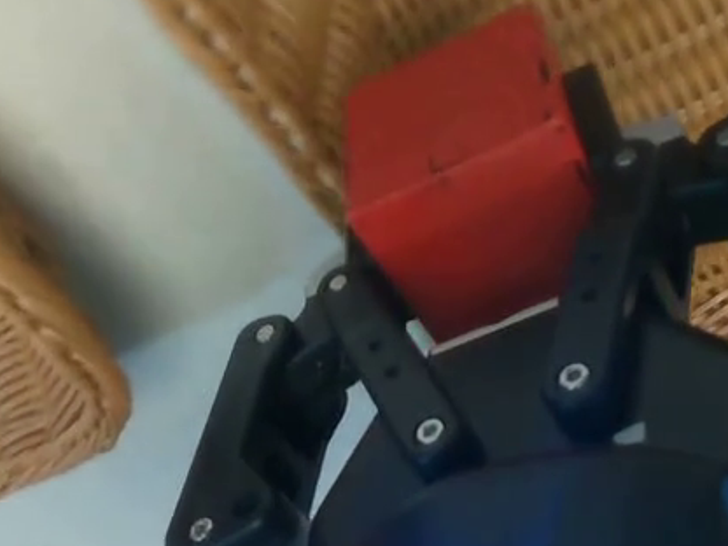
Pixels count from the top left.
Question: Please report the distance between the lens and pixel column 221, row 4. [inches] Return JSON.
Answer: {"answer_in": 10.1}

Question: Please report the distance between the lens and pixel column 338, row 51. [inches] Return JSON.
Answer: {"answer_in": 11.7}

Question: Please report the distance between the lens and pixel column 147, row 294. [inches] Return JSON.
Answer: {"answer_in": 15.8}

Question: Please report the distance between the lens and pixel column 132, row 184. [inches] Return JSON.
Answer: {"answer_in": 14.4}

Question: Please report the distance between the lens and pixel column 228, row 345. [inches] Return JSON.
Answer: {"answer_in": 16.7}

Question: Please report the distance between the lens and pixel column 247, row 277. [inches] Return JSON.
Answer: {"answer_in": 15.7}

